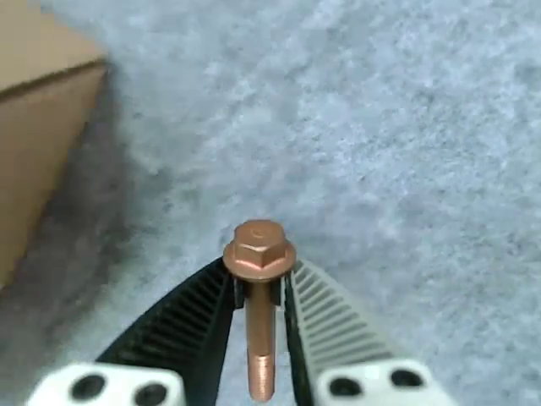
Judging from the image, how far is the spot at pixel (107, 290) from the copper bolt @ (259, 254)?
Approximately 6.9 centimeters.
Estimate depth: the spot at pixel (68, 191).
It's about 12.0 centimeters away.
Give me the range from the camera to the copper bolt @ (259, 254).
10.7 centimeters, roughly.
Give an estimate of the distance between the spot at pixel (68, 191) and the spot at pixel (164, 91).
It comes to 4.6 centimeters.
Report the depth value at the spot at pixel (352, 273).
Depth: 14.1 centimeters.
